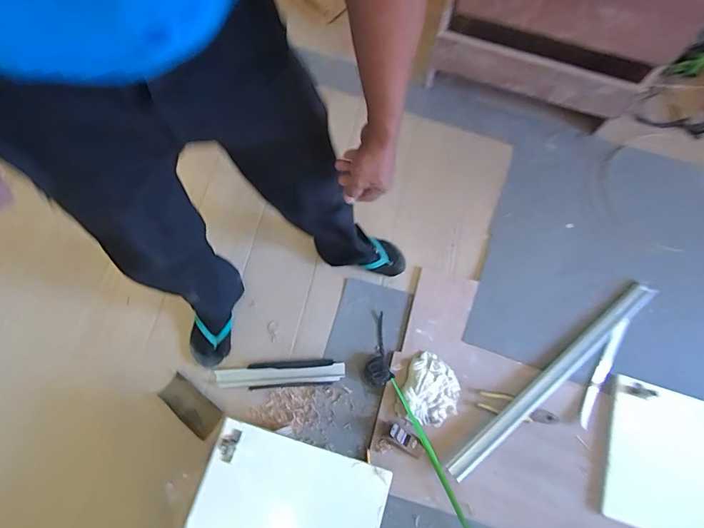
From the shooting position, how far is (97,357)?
115.4 cm

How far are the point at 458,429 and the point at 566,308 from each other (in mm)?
487

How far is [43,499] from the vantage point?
1035mm

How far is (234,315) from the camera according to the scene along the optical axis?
3.756ft

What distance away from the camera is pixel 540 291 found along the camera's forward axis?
1.244 m

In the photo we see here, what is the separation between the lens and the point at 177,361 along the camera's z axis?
110.3cm

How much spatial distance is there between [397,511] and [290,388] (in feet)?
1.304

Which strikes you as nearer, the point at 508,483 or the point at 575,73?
the point at 508,483

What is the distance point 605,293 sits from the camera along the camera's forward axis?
3.966 ft

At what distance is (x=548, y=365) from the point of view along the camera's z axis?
3.690 ft

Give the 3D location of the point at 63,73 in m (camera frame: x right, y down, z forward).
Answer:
(-0.278, -0.183, 0.398)

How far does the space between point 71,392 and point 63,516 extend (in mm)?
303

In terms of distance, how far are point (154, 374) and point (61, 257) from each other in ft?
1.568

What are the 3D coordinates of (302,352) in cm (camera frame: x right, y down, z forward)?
(-13.4, 23.7, 111.3)

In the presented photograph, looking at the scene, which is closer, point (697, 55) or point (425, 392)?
point (425, 392)

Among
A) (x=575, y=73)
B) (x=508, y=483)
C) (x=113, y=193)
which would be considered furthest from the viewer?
(x=575, y=73)

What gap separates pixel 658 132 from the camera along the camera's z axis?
4.349 ft

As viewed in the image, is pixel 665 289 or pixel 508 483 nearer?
pixel 508 483

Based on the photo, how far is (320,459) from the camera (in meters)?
0.806

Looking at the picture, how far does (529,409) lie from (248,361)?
2.427ft

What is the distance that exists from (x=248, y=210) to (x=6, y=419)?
2.765 feet

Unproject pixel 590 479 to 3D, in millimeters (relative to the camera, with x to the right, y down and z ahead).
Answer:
(581, 527, 1009)

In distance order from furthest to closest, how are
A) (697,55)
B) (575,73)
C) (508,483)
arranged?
1. (697,55)
2. (575,73)
3. (508,483)
